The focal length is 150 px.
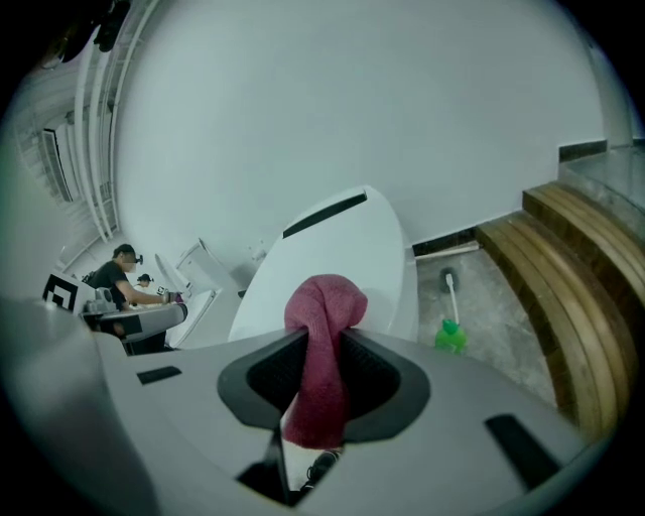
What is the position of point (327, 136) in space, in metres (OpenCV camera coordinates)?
(0.014, -0.494, 0.539)

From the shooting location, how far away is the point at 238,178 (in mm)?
743

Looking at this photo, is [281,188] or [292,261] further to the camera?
[281,188]

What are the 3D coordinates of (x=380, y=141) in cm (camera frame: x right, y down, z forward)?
(22.6, -45.4, 50.4)

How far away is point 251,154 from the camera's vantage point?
0.646 m

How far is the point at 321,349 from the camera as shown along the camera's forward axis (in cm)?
9.4

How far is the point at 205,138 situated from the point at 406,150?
1.057 metres

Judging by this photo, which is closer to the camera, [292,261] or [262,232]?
[292,261]

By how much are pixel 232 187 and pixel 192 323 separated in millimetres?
821

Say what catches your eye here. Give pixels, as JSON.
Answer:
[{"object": "green brush", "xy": [448, 333]}]

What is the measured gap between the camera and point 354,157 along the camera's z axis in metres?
0.569

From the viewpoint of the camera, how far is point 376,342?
8.0cm

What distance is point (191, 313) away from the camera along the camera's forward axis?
776mm

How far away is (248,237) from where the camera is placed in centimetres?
99.5

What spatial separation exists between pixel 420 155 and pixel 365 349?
72.1 cm

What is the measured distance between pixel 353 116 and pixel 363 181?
275mm

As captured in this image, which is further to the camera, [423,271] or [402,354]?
[423,271]

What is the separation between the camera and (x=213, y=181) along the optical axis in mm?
782
